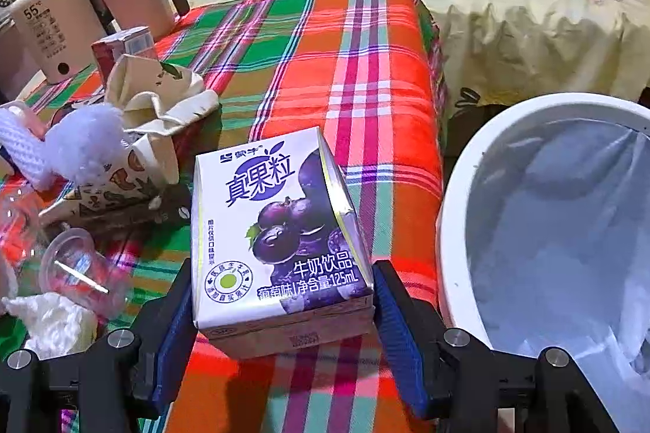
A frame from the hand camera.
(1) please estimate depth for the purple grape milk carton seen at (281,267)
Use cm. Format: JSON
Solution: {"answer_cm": 9.9}
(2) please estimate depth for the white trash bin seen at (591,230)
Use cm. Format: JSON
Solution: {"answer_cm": 20.8}
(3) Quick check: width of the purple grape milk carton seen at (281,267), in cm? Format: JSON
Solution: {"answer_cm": 5.0}
